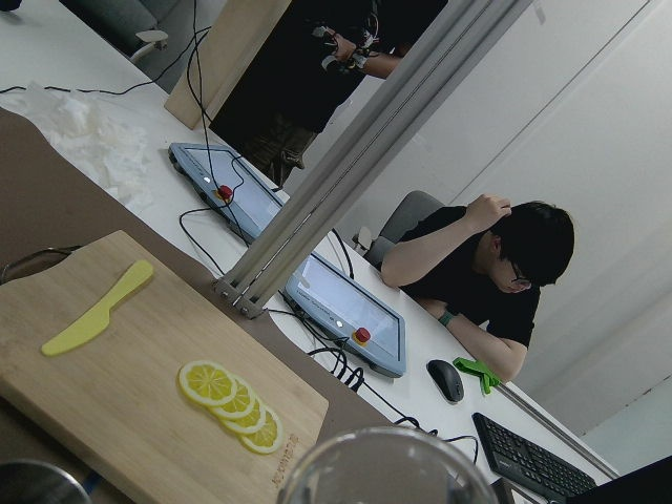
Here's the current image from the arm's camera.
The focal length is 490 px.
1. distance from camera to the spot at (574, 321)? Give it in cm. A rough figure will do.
Roughly 246 centimetres
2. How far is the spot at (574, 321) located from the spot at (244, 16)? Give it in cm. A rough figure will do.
Roughly 215 centimetres
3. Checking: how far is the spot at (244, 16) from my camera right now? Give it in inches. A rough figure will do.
Roughly 44 inches
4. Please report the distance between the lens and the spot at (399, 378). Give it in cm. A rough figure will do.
Roughly 100 centimetres
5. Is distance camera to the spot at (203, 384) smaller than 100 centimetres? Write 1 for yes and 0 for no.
1
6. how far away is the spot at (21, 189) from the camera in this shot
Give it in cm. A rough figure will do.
Roughly 54 centimetres
